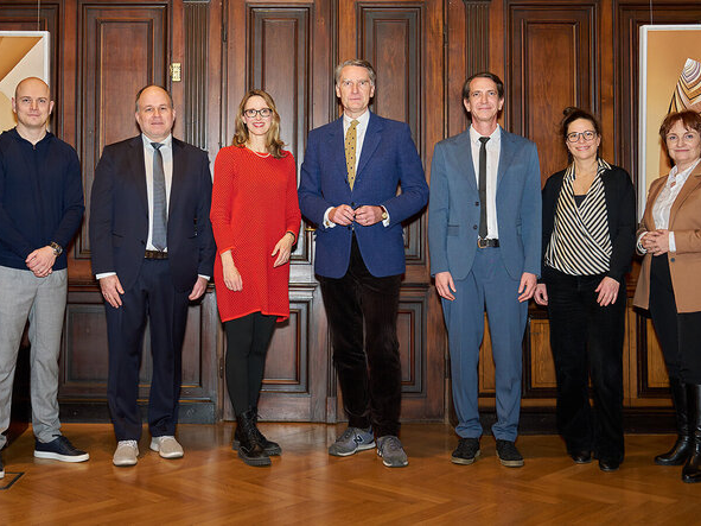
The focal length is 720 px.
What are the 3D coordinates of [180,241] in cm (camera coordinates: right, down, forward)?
(-81, -10, 344)

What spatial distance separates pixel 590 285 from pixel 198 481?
78.3 inches

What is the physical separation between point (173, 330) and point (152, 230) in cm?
49

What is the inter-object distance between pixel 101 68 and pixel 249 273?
6.51 ft

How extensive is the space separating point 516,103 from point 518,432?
1.97m

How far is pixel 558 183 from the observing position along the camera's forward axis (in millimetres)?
3537

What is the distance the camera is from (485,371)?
4.26 m

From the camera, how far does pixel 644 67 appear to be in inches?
172

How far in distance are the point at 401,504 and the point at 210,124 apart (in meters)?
2.63

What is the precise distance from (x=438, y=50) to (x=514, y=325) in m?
1.90

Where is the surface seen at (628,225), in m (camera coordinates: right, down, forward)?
(1.29, -0.18, 3.36)

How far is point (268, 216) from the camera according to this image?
334 cm

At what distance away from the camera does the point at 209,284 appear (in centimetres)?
438

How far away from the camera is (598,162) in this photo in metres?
3.47

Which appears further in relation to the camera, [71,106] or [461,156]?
[71,106]

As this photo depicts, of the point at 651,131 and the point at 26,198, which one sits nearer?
the point at 26,198

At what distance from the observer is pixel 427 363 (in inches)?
174

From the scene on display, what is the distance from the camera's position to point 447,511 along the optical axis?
2.73 m

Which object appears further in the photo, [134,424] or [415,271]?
[415,271]

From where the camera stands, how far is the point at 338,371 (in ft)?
11.7

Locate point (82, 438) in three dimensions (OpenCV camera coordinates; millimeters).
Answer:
(-1472, 964, 3932)
